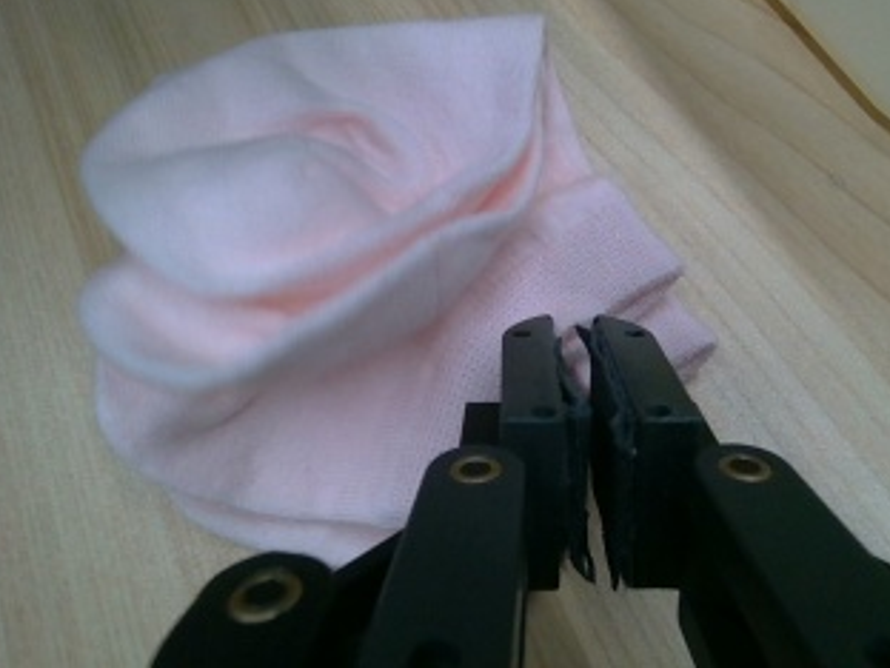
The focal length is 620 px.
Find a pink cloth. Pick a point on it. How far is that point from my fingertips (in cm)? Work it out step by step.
Where the fingertips would meet: at (567, 361), depth ≈ 11.2 cm
Pink cloth: at (357, 206), depth ≈ 10.1 cm
Forward = object depth - fingertip depth = 10.1 - 11.2 = -1.1 cm
Right of the fingertips ≈ -3.5 cm
Down from the fingertips ≈ -2.6 cm
Distance = √(forward² + right² + down²) = √((-1.1)² + (-3.5)² + (-2.6)²) = 4.5 cm
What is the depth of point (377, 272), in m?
0.097
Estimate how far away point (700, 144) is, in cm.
14.2
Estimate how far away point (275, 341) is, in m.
0.091
